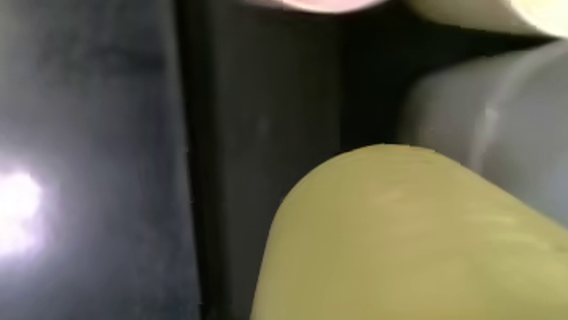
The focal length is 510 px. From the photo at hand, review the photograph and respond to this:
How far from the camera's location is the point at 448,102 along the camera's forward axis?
214 millimetres

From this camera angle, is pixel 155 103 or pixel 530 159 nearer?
pixel 530 159

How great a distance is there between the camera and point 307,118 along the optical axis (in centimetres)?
25.5

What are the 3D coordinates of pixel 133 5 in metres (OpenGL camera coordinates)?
(-0.067, 0.069, -0.225)

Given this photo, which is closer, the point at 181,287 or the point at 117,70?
the point at 117,70

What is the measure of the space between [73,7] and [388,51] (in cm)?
14.6

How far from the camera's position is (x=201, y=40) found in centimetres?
23.5

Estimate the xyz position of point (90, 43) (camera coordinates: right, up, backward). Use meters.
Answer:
(-0.086, 0.052, -0.222)

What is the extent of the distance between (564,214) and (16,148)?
0.748 ft

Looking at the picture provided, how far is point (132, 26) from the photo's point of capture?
0.226 meters

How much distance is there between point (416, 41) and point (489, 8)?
0.231 feet

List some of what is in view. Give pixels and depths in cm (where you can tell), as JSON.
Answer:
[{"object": "yellow cup", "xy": [454, 312]}, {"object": "pale grey cup", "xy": [565, 129], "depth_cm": 20.5}]

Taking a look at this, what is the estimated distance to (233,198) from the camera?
25.2 centimetres

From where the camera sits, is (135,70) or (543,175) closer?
(543,175)

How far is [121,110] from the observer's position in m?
0.231

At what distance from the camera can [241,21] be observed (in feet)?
0.783

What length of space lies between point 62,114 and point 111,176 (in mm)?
36

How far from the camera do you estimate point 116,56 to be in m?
0.226
